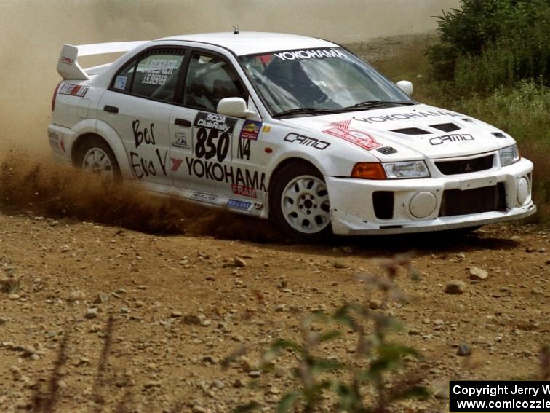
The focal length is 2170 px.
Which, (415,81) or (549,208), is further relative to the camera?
(415,81)

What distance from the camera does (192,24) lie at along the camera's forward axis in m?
49.4

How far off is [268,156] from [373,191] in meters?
1.49

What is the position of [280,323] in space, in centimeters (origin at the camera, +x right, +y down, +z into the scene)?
(3, 65, 1207)

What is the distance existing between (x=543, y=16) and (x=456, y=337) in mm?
19201

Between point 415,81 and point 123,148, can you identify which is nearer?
point 123,148

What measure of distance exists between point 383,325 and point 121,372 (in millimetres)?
4209

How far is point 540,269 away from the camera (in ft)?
48.9

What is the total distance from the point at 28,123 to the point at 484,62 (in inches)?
275

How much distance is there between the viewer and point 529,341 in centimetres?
1172

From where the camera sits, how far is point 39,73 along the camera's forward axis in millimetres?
40967

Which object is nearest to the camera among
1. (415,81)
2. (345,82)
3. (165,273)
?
(165,273)

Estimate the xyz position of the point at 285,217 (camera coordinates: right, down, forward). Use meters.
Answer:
(0.08, 0.08, 16.33)

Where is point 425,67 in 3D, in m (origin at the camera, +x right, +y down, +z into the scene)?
(2.43, -2.25, 35.09)

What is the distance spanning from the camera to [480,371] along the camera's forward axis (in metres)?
10.8

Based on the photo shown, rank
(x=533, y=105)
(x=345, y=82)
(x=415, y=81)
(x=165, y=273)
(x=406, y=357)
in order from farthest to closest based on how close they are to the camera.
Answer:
(x=415, y=81)
(x=533, y=105)
(x=345, y=82)
(x=165, y=273)
(x=406, y=357)

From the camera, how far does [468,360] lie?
10.9 metres

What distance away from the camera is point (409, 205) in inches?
601

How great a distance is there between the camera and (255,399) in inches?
396

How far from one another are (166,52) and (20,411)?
362 inches

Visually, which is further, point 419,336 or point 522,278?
point 522,278

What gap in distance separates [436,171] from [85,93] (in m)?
5.11

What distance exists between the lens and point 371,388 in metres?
10.2
